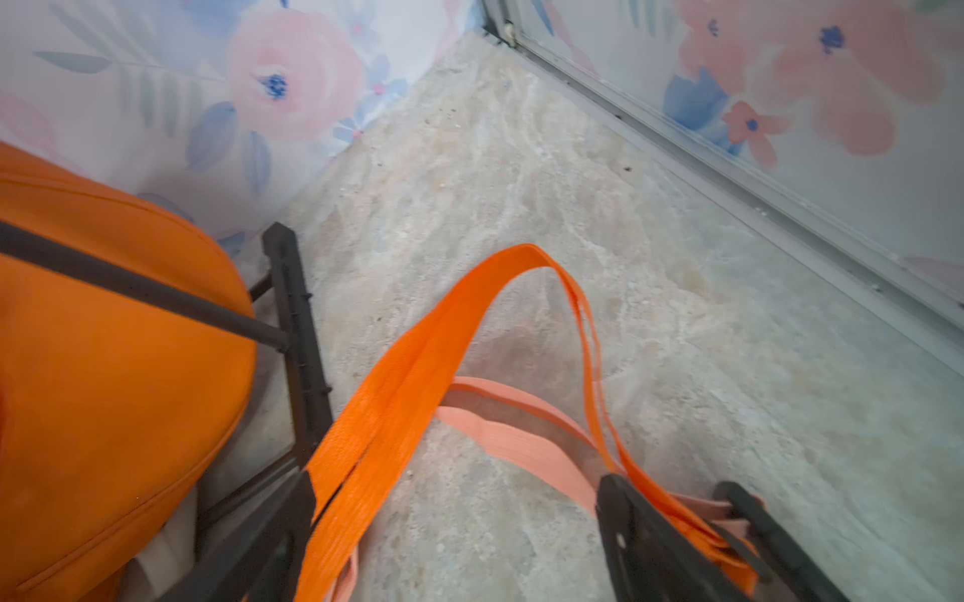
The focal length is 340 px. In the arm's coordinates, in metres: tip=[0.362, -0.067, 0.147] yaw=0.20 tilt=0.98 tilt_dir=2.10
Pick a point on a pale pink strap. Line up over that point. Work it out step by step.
Pale pink strap: at (516, 443)
Going straight down, the gripper lands at: (552, 483)
Gap right in the image ~ -0.018 m
Gap up in the image ~ 0.021 m
Image right, in the arm's axes = (cos(yaw), sin(yaw)) = (cos(0.20), sin(0.20)) = (0.980, 0.199)
Image up, in the arm's axes = (-sin(yaw), cos(yaw)) = (-0.199, 0.980)
Move = gap right * image right + gap up * image up = -0.018 * (0.980, 0.199) + 0.021 * (-0.199, 0.980) = (-0.022, 0.017) m
New position = tip + move = (0.362, -0.067) + (-0.022, 0.017) = (0.340, -0.050) m
Length of the move = sqrt((-0.022)**2 + 0.017**2) = 0.028 m
Lined up already (within 0.02 m)? 0.028 >= 0.02, so no
